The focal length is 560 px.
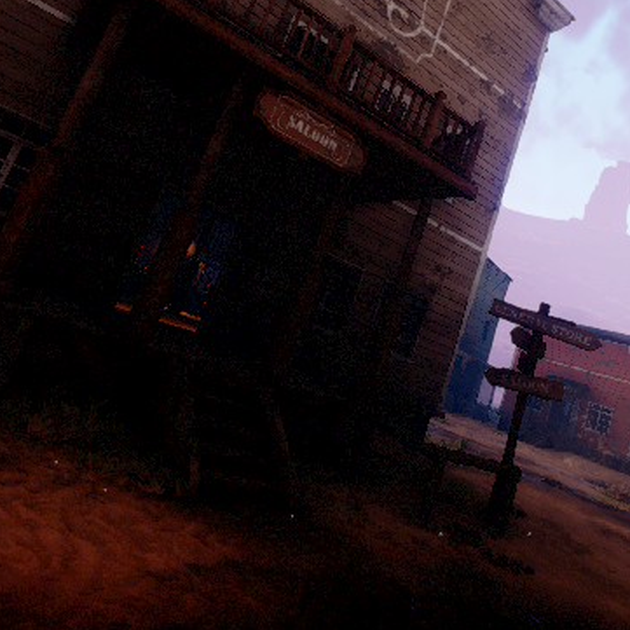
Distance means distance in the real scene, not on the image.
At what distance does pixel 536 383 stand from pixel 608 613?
3.08 meters

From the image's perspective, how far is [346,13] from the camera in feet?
35.1

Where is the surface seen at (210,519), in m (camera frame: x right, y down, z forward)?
(-0.85, 1.66, 5.19)

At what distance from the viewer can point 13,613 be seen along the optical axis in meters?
3.12

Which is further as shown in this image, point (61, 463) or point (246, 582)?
point (61, 463)

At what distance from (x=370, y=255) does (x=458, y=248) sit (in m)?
2.59

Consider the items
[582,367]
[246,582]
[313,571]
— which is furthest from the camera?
[582,367]

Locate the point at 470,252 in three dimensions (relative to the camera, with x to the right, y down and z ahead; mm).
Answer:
(3861, -1607, 13399)

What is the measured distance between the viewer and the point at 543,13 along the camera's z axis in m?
13.4

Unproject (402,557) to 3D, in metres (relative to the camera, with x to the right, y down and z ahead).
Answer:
(0.89, 2.29, 5.89)

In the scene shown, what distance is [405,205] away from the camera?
40.0 feet

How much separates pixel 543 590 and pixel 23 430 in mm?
5547

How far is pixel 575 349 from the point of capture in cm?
3396

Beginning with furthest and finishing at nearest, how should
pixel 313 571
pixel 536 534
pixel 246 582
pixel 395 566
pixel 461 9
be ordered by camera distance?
1. pixel 461 9
2. pixel 536 534
3. pixel 395 566
4. pixel 313 571
5. pixel 246 582

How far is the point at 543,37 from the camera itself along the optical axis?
13729mm

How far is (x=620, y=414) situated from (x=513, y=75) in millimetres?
24566

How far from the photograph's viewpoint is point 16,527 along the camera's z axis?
394 cm

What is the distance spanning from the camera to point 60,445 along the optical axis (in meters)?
5.67

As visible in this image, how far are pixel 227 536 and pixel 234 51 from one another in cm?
522

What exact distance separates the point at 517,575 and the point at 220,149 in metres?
6.12

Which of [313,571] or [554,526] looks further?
[554,526]

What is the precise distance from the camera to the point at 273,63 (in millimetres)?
6730

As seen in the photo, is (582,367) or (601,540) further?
(582,367)
